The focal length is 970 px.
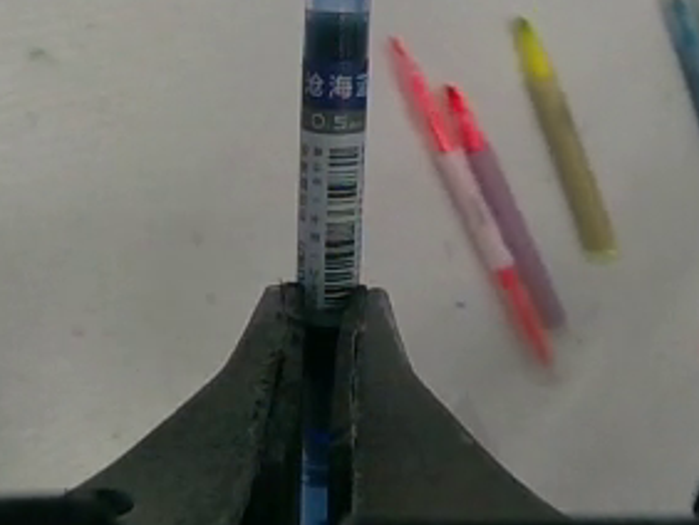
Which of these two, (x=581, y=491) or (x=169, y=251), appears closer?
(x=169, y=251)

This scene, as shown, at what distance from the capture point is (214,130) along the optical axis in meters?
0.297

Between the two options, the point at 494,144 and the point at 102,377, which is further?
the point at 494,144

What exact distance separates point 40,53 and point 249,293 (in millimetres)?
94

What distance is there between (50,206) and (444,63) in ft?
0.517

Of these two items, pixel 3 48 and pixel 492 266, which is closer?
pixel 3 48

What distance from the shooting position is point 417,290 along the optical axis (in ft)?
1.124

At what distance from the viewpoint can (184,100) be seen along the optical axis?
11.48 inches

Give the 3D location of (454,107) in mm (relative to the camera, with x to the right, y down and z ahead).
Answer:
(39, -57, 352)

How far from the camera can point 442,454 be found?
86 millimetres

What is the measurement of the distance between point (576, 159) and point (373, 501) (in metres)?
0.328

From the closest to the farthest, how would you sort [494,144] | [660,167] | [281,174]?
[281,174]
[494,144]
[660,167]

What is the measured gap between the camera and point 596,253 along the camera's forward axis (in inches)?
15.66

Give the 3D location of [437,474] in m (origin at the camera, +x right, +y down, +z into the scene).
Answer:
(0.007, 0.017, 0.082)

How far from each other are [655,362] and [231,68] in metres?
0.230

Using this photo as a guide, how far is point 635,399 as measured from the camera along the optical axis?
41.0cm

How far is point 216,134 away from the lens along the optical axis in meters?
0.298

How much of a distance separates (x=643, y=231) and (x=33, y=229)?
0.864 feet

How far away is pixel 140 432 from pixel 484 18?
0.657 ft

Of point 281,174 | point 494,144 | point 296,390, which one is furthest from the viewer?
point 494,144

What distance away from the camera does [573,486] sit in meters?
0.385

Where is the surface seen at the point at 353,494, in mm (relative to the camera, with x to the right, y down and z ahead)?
(0, 18, 78)

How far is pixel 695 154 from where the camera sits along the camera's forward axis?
0.445m
